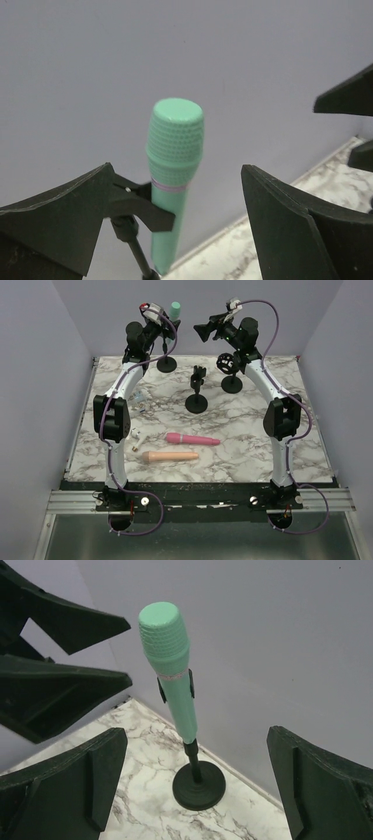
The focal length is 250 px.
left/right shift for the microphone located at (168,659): Left by 2.9 centimeters.
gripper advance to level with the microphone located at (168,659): 9.7 centimeters.
